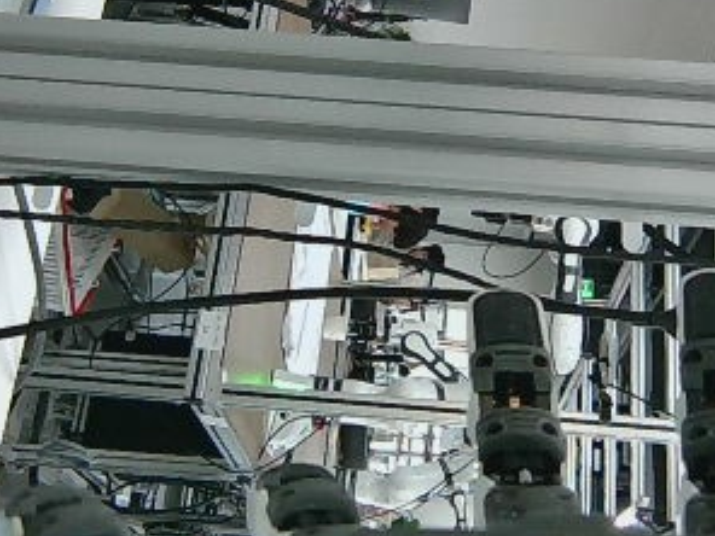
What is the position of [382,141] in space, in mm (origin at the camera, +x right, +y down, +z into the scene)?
(10, -50, 439)

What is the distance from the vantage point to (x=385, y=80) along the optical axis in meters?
0.45

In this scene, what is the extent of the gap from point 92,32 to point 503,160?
0.569ft

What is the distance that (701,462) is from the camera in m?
0.21

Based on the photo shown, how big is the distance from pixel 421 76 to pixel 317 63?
42mm

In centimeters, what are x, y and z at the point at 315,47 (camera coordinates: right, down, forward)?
(-1.7, -8.9, 45.1)

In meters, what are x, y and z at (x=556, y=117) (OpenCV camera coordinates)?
(0.078, -0.060, 0.437)

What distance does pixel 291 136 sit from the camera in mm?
443

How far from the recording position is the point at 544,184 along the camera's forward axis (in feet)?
1.42

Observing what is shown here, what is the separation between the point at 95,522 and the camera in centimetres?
18.8

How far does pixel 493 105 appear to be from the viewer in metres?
0.44

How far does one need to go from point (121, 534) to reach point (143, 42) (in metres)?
0.30

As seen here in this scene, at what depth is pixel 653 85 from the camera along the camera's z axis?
17.34 inches

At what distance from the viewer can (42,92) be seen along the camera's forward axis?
0.45m

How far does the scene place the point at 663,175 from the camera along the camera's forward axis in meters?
0.43
